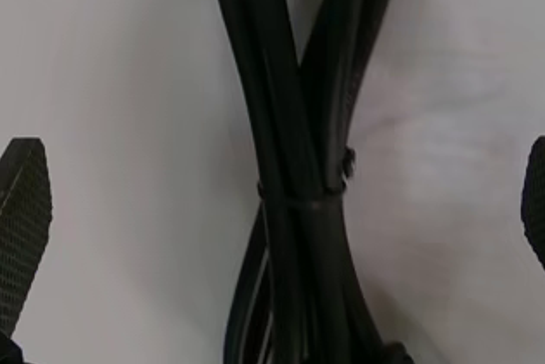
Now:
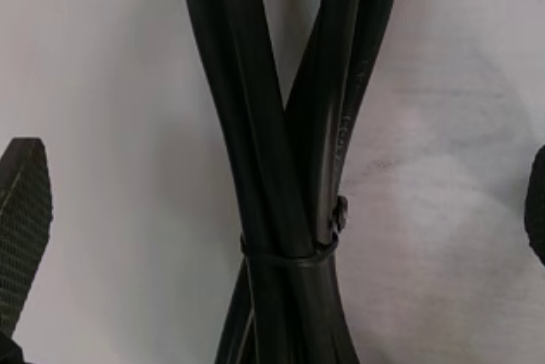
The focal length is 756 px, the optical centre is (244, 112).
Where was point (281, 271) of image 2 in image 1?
[294, 213]
